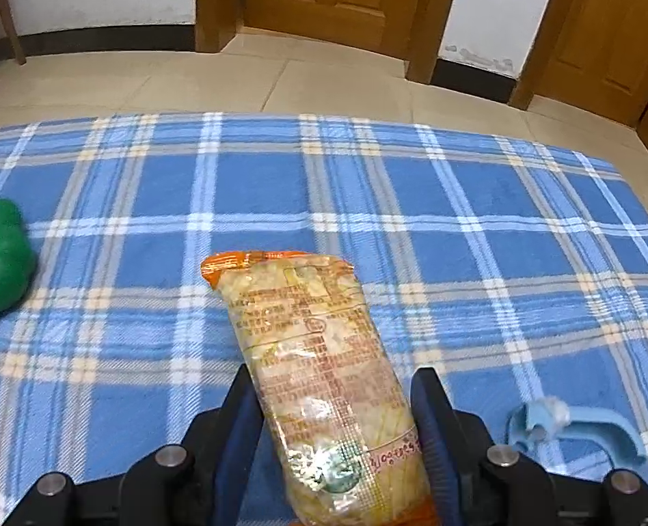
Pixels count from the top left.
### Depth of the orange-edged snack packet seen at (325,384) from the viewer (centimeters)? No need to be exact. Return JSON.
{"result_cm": 11}

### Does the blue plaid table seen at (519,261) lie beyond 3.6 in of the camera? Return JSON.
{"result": true}

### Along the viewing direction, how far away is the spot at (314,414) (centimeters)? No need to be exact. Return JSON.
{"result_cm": 10}

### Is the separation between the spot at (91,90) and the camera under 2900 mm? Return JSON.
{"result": true}

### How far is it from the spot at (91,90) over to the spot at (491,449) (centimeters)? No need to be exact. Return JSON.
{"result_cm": 174}

